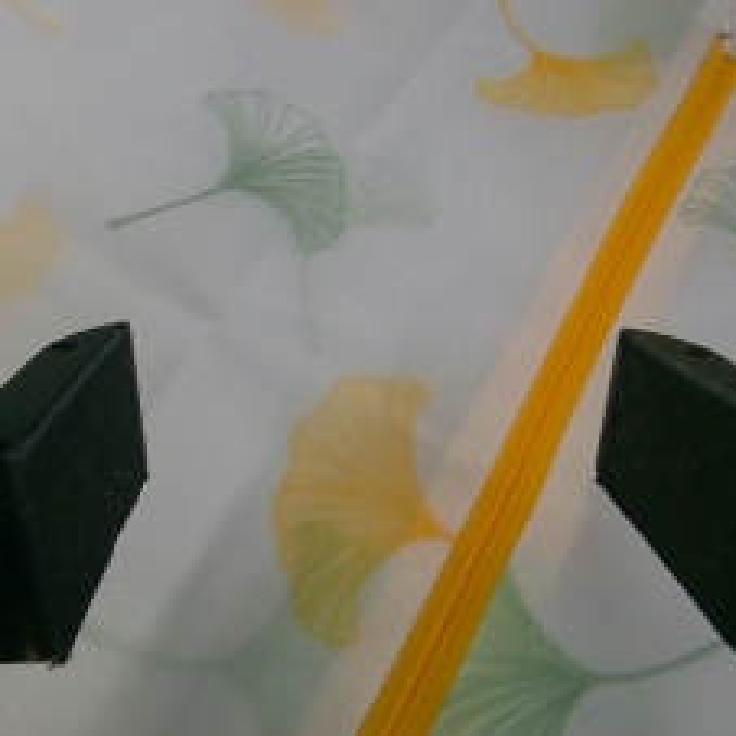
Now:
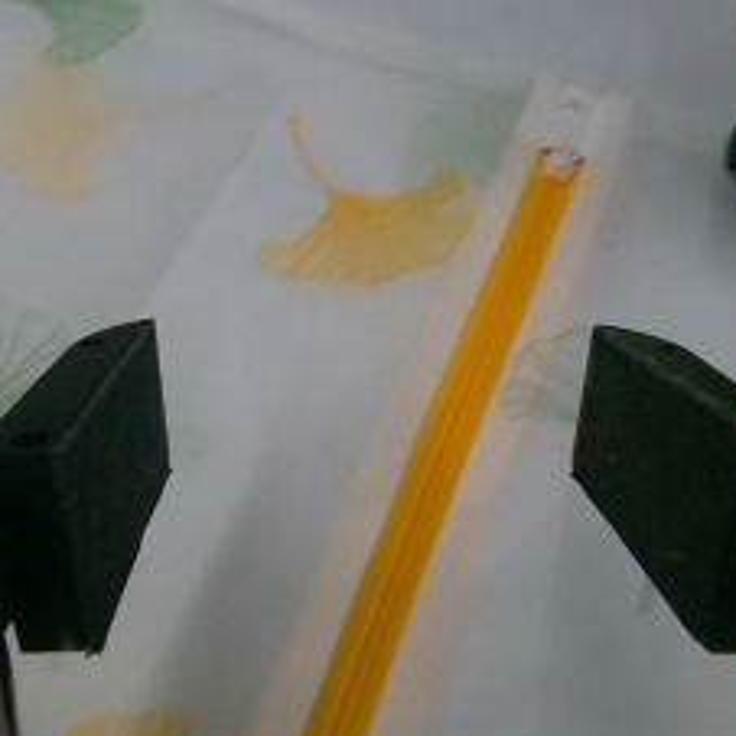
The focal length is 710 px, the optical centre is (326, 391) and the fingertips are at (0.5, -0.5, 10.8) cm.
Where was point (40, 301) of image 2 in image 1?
[298, 100]
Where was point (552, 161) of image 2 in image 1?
[729, 42]
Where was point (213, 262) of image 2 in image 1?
[437, 90]
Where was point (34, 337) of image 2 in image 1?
[295, 123]
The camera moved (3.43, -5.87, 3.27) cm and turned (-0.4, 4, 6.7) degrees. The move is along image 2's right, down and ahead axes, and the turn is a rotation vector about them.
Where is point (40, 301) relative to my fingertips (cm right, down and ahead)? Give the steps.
In image 1: (298, 100)
Lens distortion: small
Corrected for the turn = (298, 100) rotated by (0.4, -4, -6.7) degrees = (214, 100)
Disparity in y = 100 - 301 = -201 px
Pixels from centre = 100 - 391 = -291 px
Depth = (focal length · move down - pixels from centre · move ahead) / disparity = (710 · (-5.87) - (-291) · 3.27) / (-201) = (-4167.7 - (-951.57)) / (-201) = -3216.13 / (-201) = 16.0 cm
Right of the camera = (x - centre x) · depth / focal length = (40 - 326) · 16.0 / 710 = -6.4 cm
Down from the camera = (y - centre y) · depth / focal length = (301 - 391) · 16.0 / 710 = -2.0 cm
Offset = (right, down, depth) - fingertips = (-6.4, -2.0, 16.0) - (0.5, -0.5, 10.8) = (-6.9, -1.5, 5.2) cm
Would closing now pinch that exact spot? no
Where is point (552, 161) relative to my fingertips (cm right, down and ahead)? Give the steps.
In image 1: (729, 42)
Lens distortion: small
Corrected for the turn = (729, 42) rotated by (0.4, -4, -6.7) degrees = (626, 7)
Disparity in y = 7 - 161 = -154 px
Pixels from centre = 7 - 391 = -384 px
Depth = (focal length · move down - pixels from centre · move ahead) / disparity = (710 · (-5.87) - (-384) · 3.27) / (-154) = (-4167.7 - (-1255.68)) / (-154) = -2912.02 / (-154) = 18.9 cm
Right of the camera = (x - centre x) · depth / focal length = (552 - 326) · 18.9 / 710 = 6.0 cm
Down from the camera = (y - centre y) · depth / focal length = (161 - 391) · 18.9 / 710 = -6.1 cm
Offset = (right, down, depth) - fingertips = (6.0, -6.1, 18.9) - (0.5, -0.5, 10.8) = (5.5, -5.6, 8.1) cm
Would closing now pinch that exact spot? no
